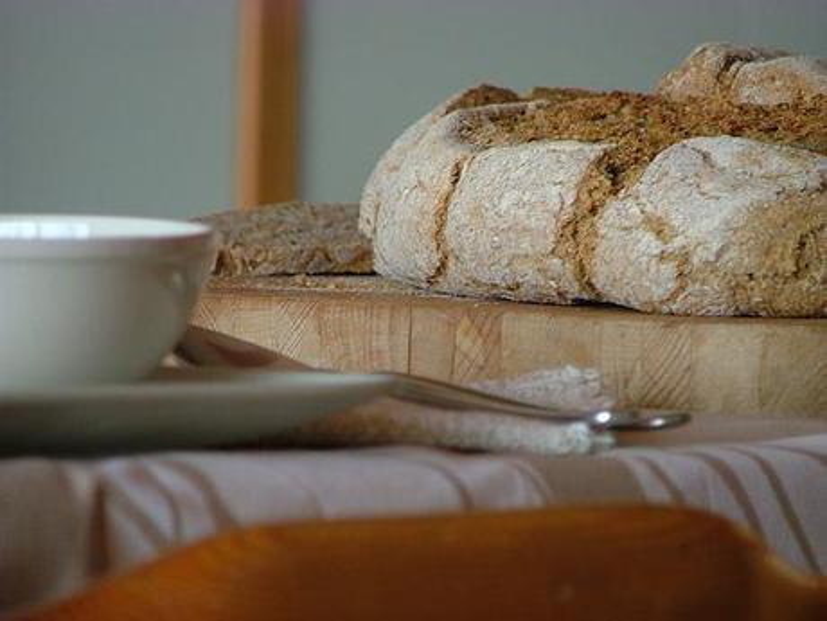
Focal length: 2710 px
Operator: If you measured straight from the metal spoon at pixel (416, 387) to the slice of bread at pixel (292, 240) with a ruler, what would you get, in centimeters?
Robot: 67.6 cm
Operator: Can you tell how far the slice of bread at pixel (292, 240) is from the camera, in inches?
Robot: 59.6 in
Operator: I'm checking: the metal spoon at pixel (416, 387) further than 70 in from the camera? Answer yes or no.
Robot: no
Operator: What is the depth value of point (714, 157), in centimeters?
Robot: 126.0 cm
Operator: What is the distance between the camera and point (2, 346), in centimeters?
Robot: 78.5 cm
